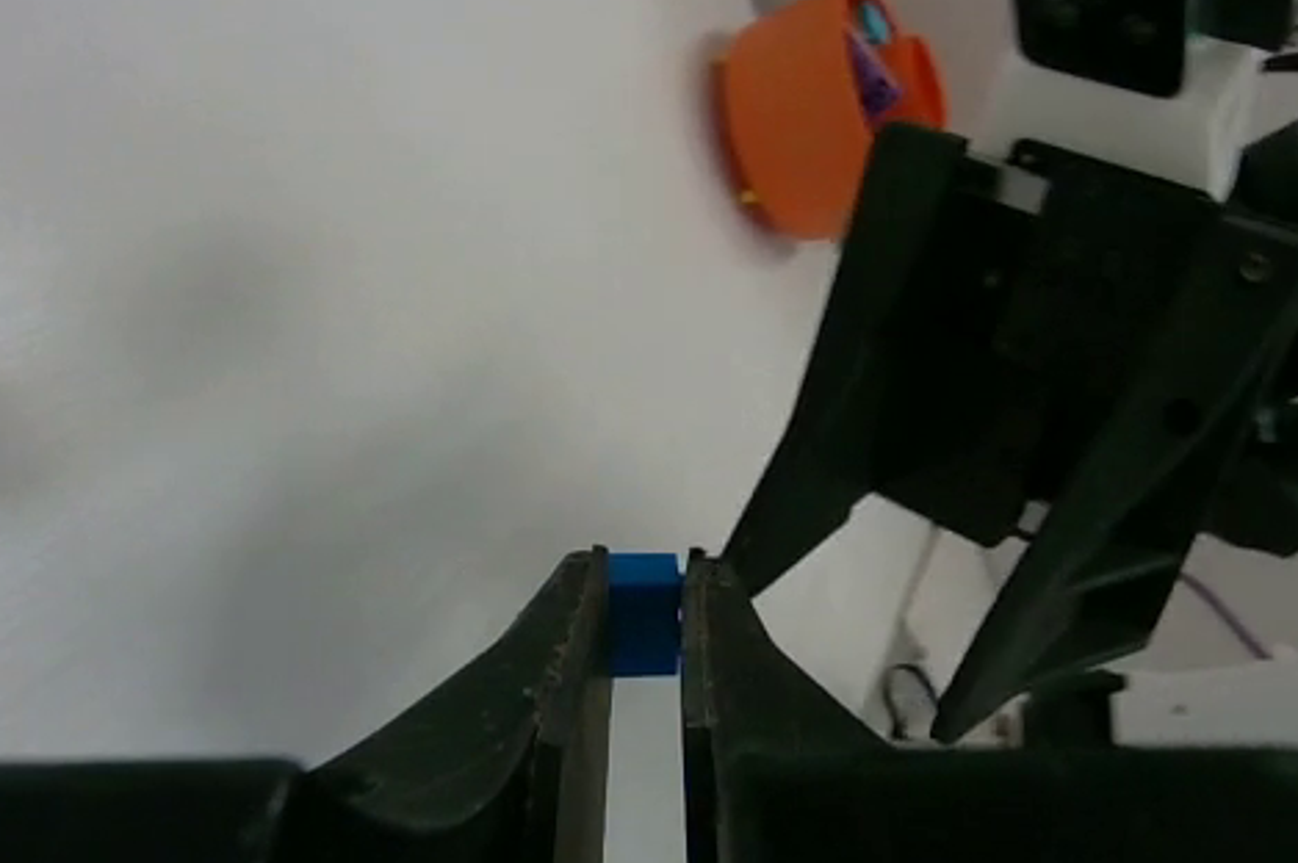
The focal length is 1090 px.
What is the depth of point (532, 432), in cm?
45.3
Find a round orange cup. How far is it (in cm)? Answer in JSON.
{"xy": [792, 123], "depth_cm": 62.8}
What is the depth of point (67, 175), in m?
0.296
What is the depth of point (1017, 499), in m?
0.276
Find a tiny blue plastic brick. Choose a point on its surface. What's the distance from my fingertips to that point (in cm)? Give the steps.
Where the fingertips would meet: at (647, 579), depth ≈ 14.9 cm
Tiny blue plastic brick: at (646, 579), depth ≈ 14.6 cm
Forward = object depth - fingertip depth = 14.6 - 14.9 = -0.3 cm
Right of the fingertips ≈ 0.0 cm
Down from the fingertips ≈ 0.0 cm
Distance = sqrt(forward^2 + right^2 + down^2) = sqrt((-0.3)^2 + 0.0^2 + 0.0^2) = 0.3 cm
